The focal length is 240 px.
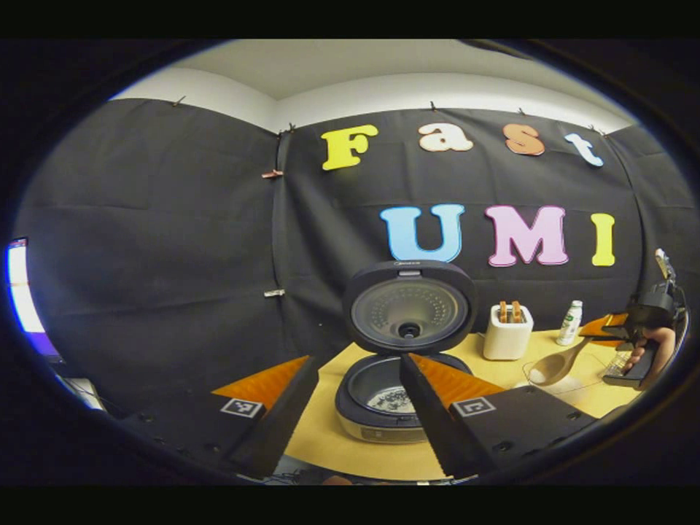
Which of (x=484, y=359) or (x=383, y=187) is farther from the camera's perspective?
(x=383, y=187)

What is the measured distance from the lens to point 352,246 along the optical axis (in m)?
1.013

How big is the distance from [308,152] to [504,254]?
42.04 inches

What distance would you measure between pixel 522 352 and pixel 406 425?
19.79 inches

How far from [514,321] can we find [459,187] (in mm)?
617

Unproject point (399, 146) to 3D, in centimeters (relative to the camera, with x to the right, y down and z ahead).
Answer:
(21.3, -58.8, 89.8)

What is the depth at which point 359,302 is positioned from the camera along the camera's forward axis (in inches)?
16.14

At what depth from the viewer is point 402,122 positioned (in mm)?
877

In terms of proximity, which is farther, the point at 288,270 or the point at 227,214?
the point at 288,270

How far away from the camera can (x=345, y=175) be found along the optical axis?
100.2 centimetres

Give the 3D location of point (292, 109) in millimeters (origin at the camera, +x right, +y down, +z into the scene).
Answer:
(-405, -1173, 1217)

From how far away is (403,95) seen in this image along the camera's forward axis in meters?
0.905

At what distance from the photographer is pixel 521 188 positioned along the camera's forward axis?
709 mm

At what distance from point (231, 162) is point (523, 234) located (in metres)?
1.318

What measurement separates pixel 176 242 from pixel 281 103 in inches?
53.30

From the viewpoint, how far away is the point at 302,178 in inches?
42.03

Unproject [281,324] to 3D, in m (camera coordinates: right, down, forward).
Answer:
(-0.353, 0.358, 1.121)

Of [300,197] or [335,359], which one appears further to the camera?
[300,197]

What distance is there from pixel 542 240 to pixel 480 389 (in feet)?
3.156

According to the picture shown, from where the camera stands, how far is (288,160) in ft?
3.621

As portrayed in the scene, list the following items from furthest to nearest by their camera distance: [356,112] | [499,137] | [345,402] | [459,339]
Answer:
1. [356,112]
2. [499,137]
3. [459,339]
4. [345,402]

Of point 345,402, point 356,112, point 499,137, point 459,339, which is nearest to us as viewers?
point 345,402

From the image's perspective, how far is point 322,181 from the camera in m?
1.044
